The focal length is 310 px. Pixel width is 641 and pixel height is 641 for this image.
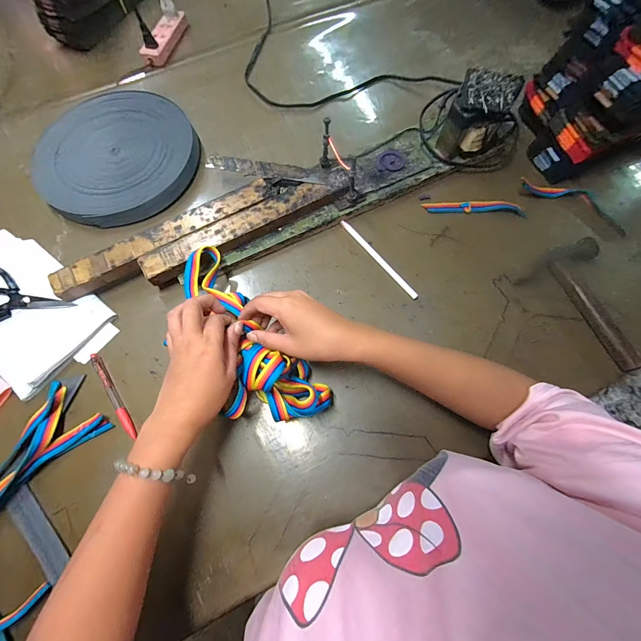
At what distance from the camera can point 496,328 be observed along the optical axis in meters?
0.442

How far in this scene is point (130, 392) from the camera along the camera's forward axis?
40.2 centimetres

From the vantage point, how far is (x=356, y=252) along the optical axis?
1.554 ft

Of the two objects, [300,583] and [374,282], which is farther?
[374,282]

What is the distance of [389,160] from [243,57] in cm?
39.4

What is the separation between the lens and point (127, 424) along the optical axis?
38.8 cm

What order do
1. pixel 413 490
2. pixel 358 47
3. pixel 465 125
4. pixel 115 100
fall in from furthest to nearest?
1. pixel 358 47
2. pixel 115 100
3. pixel 465 125
4. pixel 413 490

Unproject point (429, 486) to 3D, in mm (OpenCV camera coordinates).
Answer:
(94, 143, 263)

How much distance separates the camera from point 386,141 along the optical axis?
20.62 inches

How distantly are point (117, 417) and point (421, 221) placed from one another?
0.513 m

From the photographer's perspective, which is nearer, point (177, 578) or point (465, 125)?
point (177, 578)

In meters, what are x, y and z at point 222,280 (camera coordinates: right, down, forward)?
(-0.147, -0.059, 0.458)

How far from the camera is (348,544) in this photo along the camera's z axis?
9.93 inches

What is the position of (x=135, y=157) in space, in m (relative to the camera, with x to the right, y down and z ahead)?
(-0.310, -0.273, 0.514)

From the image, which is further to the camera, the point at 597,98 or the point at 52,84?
the point at 52,84

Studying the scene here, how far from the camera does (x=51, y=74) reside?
1.028 metres

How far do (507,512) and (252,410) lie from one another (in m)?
0.286

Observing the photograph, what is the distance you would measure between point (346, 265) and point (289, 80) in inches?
16.61

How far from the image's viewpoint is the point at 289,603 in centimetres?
22.0

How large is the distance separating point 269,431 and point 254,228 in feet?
0.918

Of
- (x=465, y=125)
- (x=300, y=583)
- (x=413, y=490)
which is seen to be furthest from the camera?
(x=465, y=125)

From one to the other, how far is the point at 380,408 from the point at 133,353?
344 mm

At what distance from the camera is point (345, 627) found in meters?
0.192
